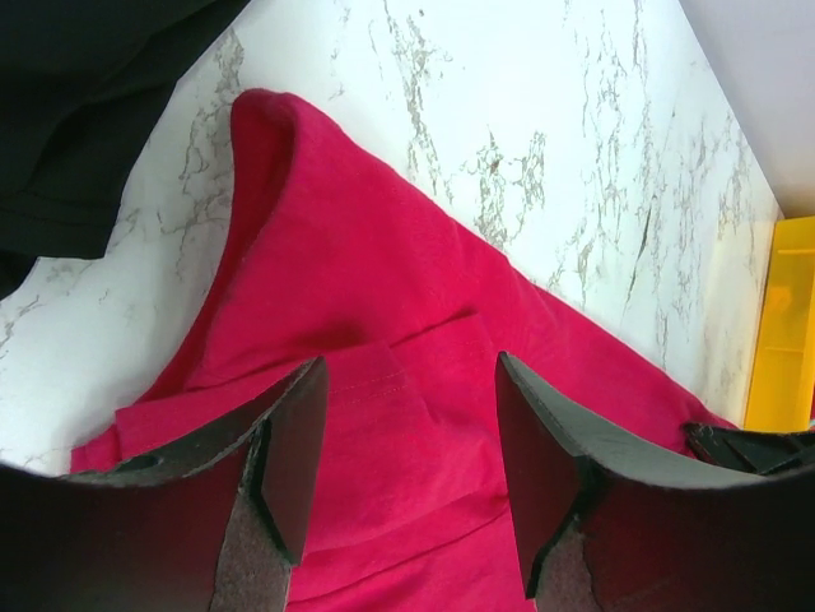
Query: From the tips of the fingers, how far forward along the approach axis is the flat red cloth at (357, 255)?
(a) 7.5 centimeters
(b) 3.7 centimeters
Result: a
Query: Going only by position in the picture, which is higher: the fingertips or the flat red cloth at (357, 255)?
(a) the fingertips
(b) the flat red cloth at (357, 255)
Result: b
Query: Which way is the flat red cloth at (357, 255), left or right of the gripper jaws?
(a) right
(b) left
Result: b
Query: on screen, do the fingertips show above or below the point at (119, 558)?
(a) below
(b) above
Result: b
